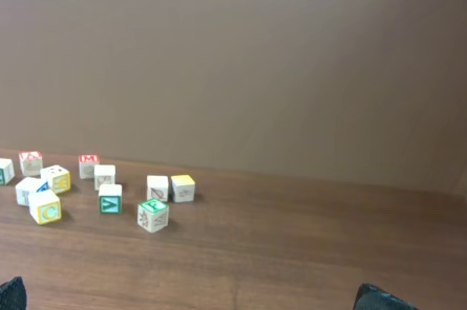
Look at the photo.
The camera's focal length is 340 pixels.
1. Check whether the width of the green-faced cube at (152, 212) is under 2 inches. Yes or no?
Yes
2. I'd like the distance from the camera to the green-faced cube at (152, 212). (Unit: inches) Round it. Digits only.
17
